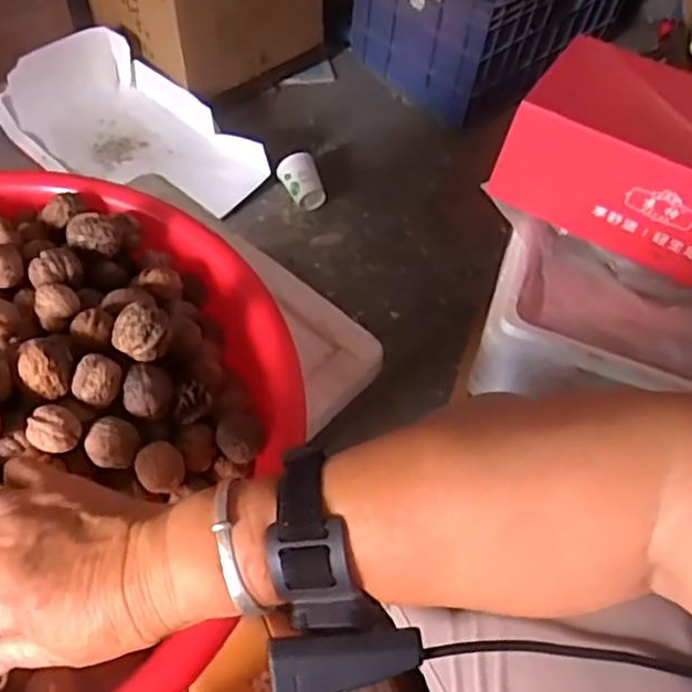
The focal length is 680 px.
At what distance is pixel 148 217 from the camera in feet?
1.804

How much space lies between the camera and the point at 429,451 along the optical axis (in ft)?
0.968

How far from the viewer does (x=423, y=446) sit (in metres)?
0.298

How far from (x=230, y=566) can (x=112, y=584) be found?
57 millimetres

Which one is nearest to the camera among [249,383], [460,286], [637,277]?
[249,383]

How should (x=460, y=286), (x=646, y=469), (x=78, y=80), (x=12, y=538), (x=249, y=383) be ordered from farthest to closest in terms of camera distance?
(x=78, y=80)
(x=460, y=286)
(x=249, y=383)
(x=12, y=538)
(x=646, y=469)

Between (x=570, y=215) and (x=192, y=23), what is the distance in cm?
86.8

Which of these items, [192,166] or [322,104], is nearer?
[192,166]

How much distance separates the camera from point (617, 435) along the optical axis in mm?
276

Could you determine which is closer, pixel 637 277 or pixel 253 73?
pixel 637 277

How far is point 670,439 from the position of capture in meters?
0.270

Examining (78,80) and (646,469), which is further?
(78,80)

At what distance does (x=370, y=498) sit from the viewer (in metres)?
0.289

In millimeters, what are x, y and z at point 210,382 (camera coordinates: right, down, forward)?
(-96, 26, 471)

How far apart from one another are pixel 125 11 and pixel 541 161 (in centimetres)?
103.0

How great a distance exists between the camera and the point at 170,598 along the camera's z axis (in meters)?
0.297

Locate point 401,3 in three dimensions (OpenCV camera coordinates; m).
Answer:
(0.104, -0.654, 1.306)

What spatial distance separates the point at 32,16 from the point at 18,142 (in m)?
0.275

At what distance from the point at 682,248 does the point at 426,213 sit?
683 millimetres

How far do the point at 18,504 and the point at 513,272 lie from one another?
1.449ft

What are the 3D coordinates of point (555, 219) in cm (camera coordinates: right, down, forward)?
(18.8, -11.5, 62.5)

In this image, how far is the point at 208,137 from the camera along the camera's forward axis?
1225mm

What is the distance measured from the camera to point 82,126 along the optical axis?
1.281m
